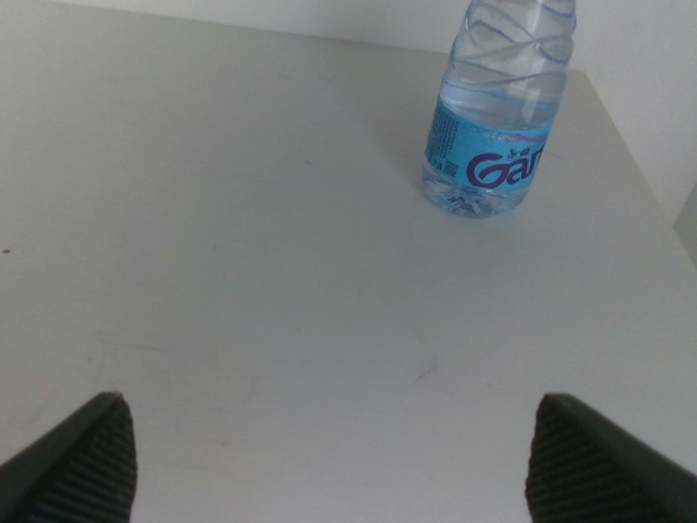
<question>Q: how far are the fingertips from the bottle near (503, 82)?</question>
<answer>11.0 inches</answer>
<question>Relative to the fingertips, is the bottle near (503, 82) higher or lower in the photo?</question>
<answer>higher</answer>
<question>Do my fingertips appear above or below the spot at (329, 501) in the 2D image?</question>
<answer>above</answer>
